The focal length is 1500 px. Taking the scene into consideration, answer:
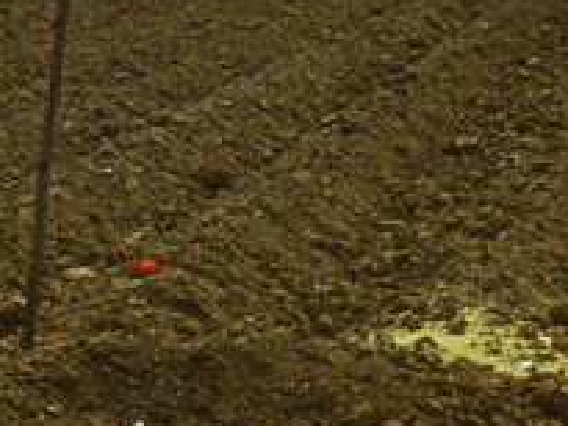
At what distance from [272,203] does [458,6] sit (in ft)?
27.3

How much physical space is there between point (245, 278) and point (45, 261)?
1.09m

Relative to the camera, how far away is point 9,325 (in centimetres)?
649

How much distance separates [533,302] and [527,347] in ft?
1.79

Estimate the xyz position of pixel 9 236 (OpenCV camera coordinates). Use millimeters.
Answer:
(-1401, 116, 7611)

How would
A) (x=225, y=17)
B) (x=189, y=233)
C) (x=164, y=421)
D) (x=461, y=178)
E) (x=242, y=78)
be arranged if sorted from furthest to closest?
1. (x=225, y=17)
2. (x=242, y=78)
3. (x=461, y=178)
4. (x=189, y=233)
5. (x=164, y=421)

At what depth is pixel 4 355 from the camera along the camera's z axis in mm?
6091

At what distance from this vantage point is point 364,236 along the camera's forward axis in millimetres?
7996

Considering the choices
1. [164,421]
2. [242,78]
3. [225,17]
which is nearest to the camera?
[164,421]

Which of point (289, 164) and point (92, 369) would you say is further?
point (289, 164)

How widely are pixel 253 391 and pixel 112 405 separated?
526mm

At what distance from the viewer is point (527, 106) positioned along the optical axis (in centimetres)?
1116

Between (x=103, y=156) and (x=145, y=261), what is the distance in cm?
215

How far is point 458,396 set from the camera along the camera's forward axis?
18.2ft

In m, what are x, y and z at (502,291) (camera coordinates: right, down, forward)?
(0.98, 0.36, 7.02)

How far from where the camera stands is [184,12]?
54.3ft

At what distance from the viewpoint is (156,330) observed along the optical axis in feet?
20.2

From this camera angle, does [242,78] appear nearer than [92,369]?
No

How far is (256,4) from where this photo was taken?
55.7 ft

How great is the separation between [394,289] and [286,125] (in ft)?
10.6

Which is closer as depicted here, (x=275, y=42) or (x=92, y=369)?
(x=92, y=369)

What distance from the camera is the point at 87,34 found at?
1503 centimetres

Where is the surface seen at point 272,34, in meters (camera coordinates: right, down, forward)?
(-0.12, -1.69, 14.54)
